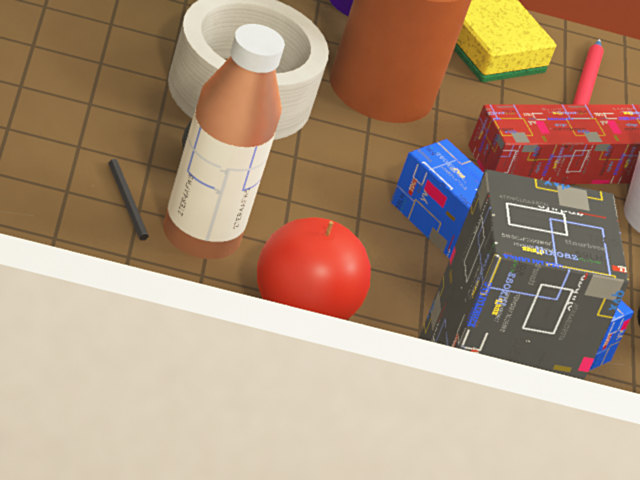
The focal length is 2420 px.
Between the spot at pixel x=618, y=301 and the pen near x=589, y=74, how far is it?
Close to 1.6 ft.

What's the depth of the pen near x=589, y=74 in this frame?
The pen near x=589, y=74 sits about 5.8 ft away.

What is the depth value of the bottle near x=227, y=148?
Somewhere near 4.8 ft.

